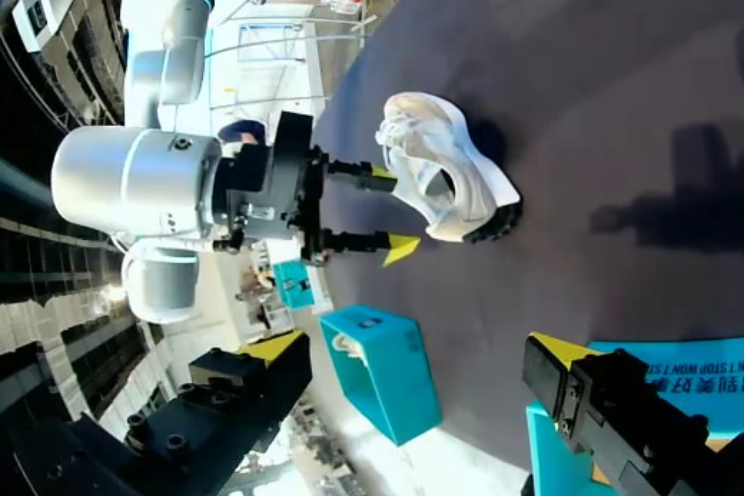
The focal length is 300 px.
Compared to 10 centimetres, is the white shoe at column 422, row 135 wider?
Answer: yep
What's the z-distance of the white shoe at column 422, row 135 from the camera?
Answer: roughly 39.0 centimetres
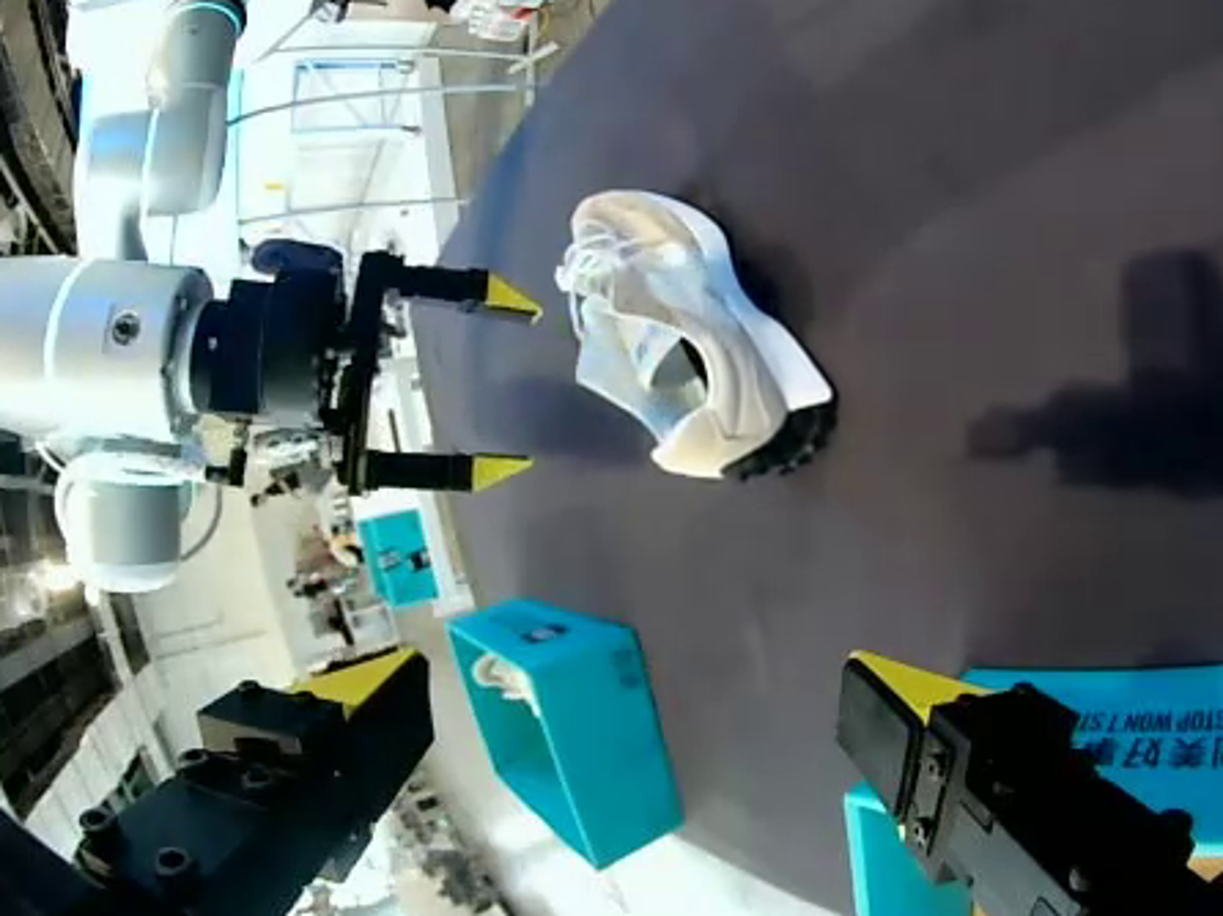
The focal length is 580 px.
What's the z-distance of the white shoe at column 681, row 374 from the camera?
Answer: roughly 43.3 centimetres
